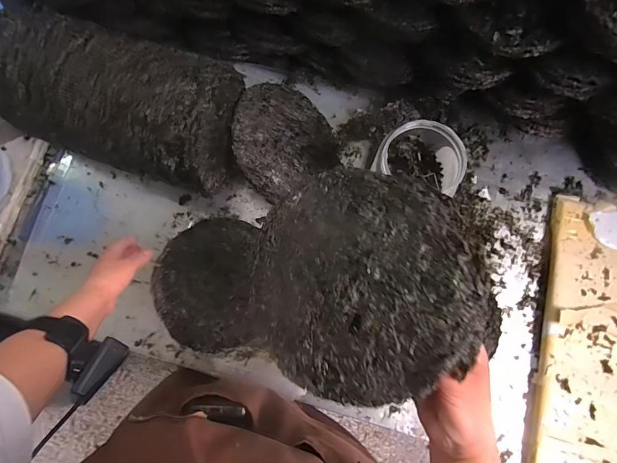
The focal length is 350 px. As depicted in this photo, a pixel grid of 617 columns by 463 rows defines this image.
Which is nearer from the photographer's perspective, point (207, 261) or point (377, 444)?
point (207, 261)

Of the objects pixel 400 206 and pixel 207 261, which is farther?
pixel 207 261

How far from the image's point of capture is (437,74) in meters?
0.588

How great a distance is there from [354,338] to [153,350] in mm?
447

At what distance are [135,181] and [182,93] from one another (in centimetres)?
26.4

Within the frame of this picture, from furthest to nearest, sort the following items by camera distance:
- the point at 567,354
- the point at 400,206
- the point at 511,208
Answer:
1. the point at 511,208
2. the point at 567,354
3. the point at 400,206

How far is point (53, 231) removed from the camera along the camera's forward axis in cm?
64.2

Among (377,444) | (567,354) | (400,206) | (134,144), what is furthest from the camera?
(377,444)

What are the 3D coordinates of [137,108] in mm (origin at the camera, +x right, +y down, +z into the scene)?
(-226, -163, 466)

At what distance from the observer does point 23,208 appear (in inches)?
26.28

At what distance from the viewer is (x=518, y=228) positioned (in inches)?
25.72

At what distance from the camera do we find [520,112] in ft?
2.068

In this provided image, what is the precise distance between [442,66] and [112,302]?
23.83 inches

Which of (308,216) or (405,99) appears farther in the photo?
(405,99)

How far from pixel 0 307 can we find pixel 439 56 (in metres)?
0.858

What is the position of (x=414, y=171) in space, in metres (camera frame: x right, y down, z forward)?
(0.162, -0.092, 0.541)

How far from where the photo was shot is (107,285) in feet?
1.464

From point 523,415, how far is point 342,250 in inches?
20.54

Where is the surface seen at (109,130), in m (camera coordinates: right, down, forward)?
(-0.271, -0.137, 0.480)

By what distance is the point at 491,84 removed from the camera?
0.583 metres

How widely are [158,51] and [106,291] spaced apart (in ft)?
1.113

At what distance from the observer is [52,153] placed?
70.0cm

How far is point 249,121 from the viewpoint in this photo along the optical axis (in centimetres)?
57.3
